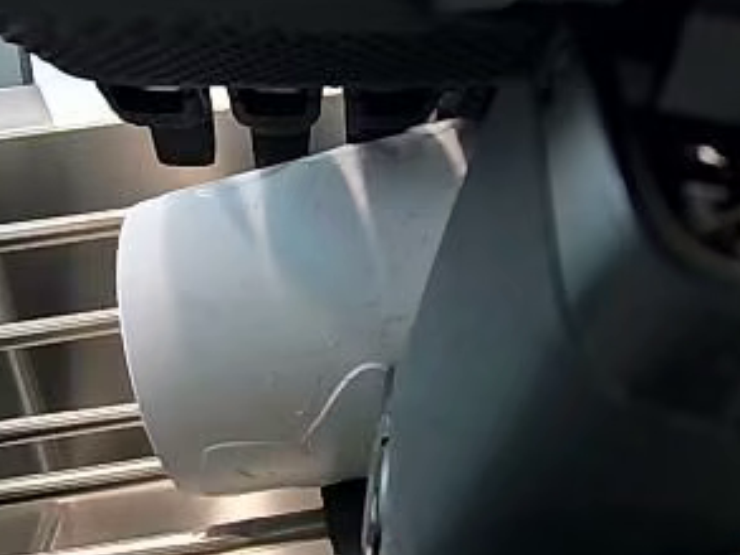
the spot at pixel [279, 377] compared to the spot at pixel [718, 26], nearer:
the spot at pixel [718, 26]
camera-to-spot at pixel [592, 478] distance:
0.07 m
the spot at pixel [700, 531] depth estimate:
0.07 m
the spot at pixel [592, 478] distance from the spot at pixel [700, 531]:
0.01 m
